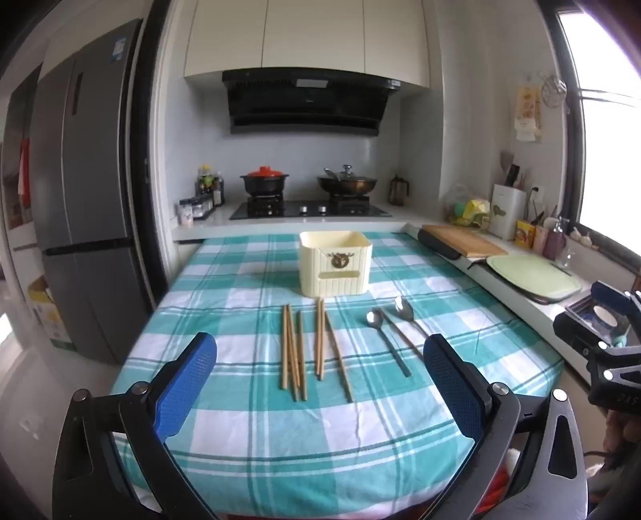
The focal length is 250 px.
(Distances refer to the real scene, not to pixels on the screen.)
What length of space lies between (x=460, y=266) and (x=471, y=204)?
43.6 cm

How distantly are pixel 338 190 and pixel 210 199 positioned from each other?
664 millimetres

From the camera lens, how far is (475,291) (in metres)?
0.604

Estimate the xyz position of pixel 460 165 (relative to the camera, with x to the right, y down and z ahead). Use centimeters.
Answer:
(74.5, -52.0, 106.6)

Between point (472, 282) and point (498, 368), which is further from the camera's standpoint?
point (472, 282)

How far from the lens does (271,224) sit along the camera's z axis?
97.2 cm

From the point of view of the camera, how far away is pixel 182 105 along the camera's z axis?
2.826 feet

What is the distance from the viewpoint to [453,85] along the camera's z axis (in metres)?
0.882

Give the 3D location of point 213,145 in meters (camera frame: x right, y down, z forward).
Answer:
(-0.639, -0.732, 1.286)

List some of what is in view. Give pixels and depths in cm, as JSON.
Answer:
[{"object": "cream holder box", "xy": [335, 264], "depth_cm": 55.0}, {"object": "chopsticks", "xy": [295, 352], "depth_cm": 40.7}, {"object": "teal checked cloth", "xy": [248, 440], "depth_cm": 24.6}]

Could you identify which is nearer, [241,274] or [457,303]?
[457,303]

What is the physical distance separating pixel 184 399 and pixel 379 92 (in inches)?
57.89

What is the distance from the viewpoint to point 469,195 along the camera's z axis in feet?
3.348

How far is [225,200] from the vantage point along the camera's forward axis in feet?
4.692

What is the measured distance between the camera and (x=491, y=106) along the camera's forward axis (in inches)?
31.33

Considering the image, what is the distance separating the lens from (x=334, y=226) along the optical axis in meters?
1.010

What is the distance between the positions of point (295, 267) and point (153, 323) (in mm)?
428
